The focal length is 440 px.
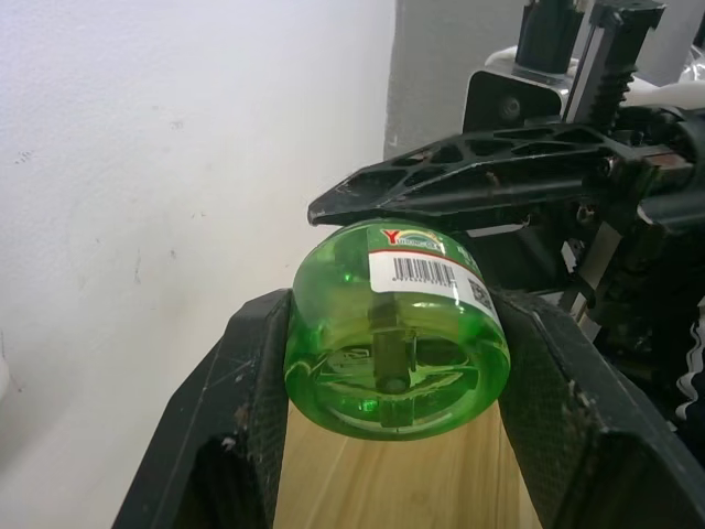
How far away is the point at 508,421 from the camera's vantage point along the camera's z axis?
0.082m

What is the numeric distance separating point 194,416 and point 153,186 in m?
0.233

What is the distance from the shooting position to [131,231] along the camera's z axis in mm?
250

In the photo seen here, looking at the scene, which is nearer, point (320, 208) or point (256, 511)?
point (256, 511)

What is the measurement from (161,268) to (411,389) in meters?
0.237

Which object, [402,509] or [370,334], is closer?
[370,334]

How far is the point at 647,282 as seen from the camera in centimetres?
10.5

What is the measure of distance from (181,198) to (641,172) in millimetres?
259

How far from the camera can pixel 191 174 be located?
0.291 meters

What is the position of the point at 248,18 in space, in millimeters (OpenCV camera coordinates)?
(-75, -182, 324)

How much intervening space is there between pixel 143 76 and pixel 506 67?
19.7cm

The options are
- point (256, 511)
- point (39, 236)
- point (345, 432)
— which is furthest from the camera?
point (39, 236)

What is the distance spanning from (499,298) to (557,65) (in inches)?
3.67

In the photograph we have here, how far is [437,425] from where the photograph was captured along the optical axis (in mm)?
87

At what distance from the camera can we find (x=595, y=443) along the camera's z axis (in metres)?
0.057

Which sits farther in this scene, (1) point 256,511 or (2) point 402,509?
(2) point 402,509

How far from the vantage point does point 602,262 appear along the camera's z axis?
10.8 centimetres

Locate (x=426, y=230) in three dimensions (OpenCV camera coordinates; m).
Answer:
(0.016, -0.006, 0.090)

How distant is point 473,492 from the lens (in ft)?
1.030

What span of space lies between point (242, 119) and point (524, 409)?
316mm

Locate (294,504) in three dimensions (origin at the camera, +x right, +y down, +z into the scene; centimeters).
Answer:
(-3.8, 17.0, 30.4)

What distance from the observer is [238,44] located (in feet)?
1.045

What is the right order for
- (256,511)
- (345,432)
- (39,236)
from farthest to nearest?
(39,236)
(345,432)
(256,511)
